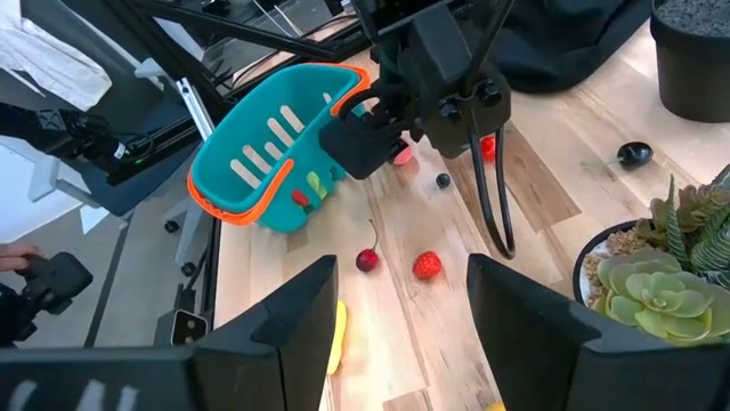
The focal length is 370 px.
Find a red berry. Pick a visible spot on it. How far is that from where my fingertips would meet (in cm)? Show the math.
Where the fingertips would meet: at (408, 269), depth ≈ 10.9 cm
Red berry: at (427, 266), depth ≈ 34.1 cm
Ahead = object depth - fingertip depth = 34.1 - 10.9 = 23.2 cm
Right of the fingertips ≈ 4.0 cm
Down from the fingertips ≈ 3.7 cm
Distance = √(ahead² + right² + down²) = √(23.2² + 4.0² + 3.7²) = 23.8 cm
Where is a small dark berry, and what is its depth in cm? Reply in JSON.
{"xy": [441, 180], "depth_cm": 40.6}
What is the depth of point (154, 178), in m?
1.455
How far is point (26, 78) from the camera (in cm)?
138.8
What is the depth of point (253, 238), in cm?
48.1
